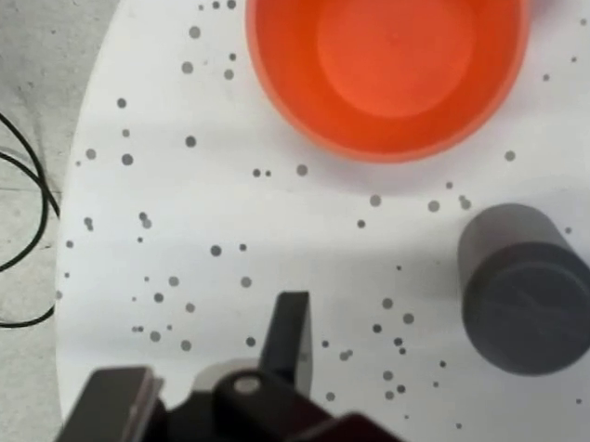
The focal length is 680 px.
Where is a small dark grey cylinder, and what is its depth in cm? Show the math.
Pixel: (529, 284)
Endpoints: (468, 334), (572, 251)
Size in pixels = √((572 - 468)² + (334 - 251)²) = 133 px
True size ≈ 2.6 cm
Depth = focal length · true size / size in pixels = 680 · 2.6 / 133 = 13.3 cm
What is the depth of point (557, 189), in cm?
18.2
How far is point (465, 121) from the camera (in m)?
0.146
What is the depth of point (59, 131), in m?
0.789
